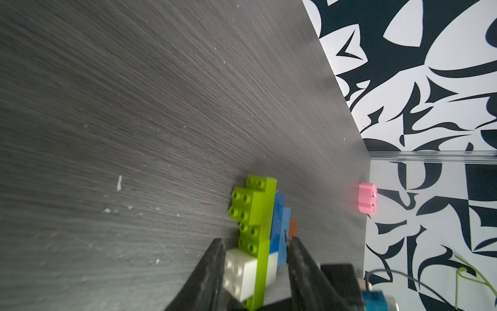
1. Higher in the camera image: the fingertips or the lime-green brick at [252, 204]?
the lime-green brick at [252, 204]
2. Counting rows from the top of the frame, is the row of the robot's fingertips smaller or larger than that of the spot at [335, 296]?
smaller
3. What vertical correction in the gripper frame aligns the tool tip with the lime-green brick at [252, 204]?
down: 4.1 cm
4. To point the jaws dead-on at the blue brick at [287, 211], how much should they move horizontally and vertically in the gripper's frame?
right: 4.5 cm / down: 8.1 cm
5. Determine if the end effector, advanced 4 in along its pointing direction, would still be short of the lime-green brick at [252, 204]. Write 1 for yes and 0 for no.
0
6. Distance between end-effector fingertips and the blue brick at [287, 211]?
14.1 cm
